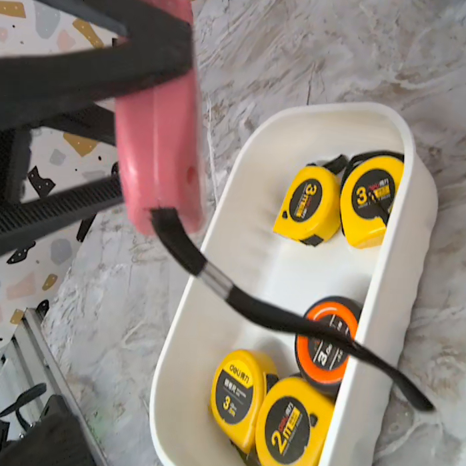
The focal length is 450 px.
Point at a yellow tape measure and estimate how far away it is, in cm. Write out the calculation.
Location: (373, 177)
Opposite edges: (356, 246), (379, 152)
Apparent size = √((379 − 356)² + (246 − 152)²) = 97 px
Physical size ≈ 6.4 cm
Depth = focal length × physical size / apparent size = 450 × 6.4 / 97 = 29.7 cm
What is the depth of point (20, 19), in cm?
62.4
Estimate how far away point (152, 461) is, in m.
0.386
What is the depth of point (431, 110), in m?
0.342
